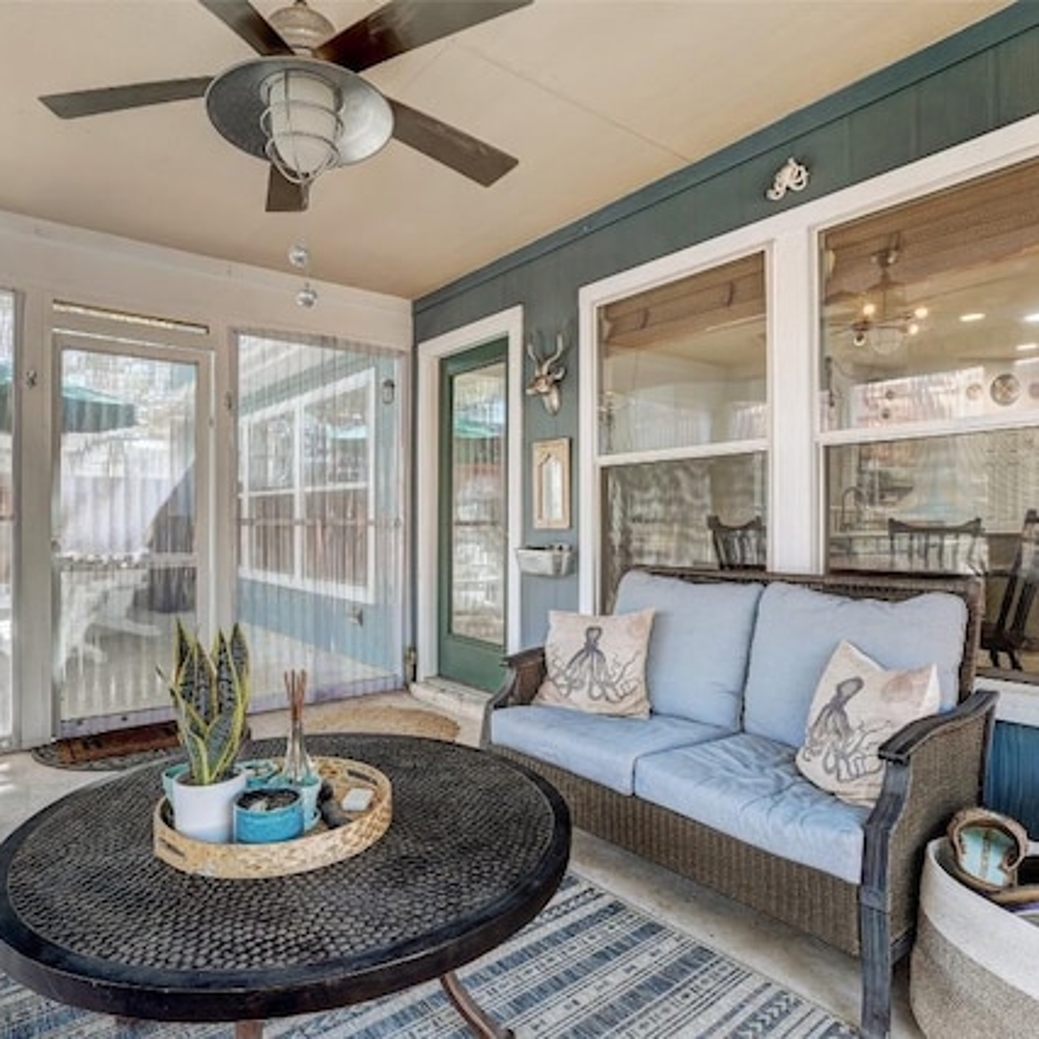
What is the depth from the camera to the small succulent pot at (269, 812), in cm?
141.0
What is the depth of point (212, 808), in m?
1.417
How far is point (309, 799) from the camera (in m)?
1.492
